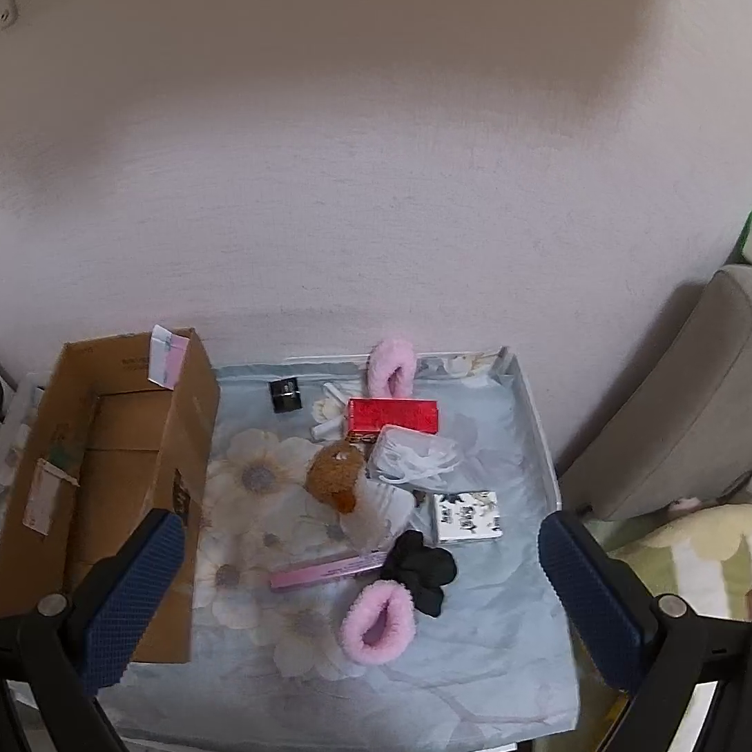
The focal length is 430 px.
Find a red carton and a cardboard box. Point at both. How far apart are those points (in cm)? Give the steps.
Red carton: pixel (368, 416), depth ≈ 40.5 cm
Cardboard box: pixel (123, 444), depth ≈ 42.1 cm
Gap in the image plane ≈ 27.4 cm
Depth gap = 42.1 - 40.5 = 1.6 cm
Straight-line distance = √(gap in the image plane² + depth gap²) = √(27.4² + 1.6²) = 27.4 cm
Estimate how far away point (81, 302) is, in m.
0.345
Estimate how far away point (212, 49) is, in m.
0.191
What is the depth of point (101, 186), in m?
0.260
